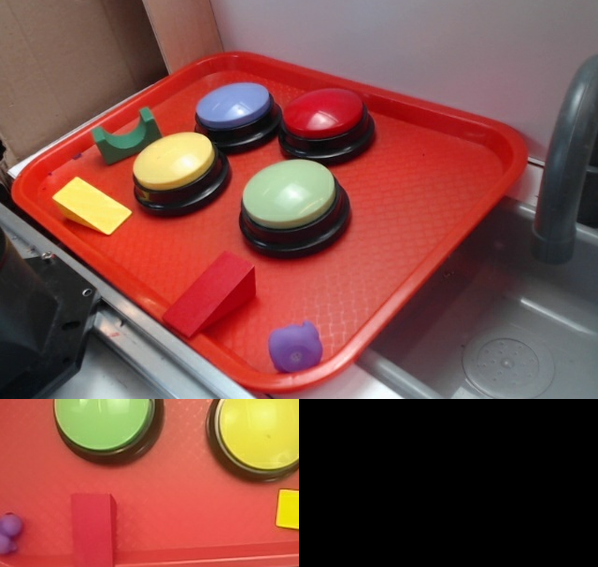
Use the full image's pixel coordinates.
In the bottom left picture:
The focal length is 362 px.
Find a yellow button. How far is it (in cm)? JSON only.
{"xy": [264, 423], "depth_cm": 26.4}
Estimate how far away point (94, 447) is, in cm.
26.9
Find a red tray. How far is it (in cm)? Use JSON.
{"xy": [198, 543], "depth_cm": 29.2}
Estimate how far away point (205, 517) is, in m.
0.292
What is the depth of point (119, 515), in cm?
29.2
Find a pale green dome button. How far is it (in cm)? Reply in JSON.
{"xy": [104, 407], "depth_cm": 26.5}
